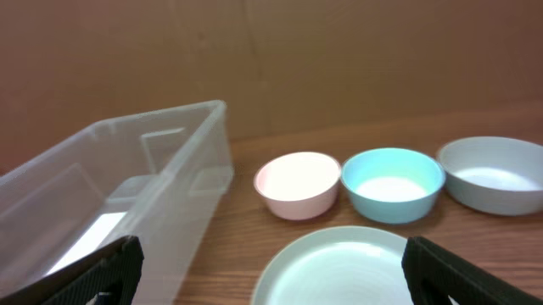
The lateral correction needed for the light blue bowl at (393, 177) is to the right.
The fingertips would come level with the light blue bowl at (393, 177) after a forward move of 27.5 cm.
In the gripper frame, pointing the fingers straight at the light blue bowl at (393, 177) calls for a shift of 17.8 cm right and 12.8 cm down.
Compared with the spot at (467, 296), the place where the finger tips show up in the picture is higher.
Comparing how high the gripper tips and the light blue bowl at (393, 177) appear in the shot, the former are lower.
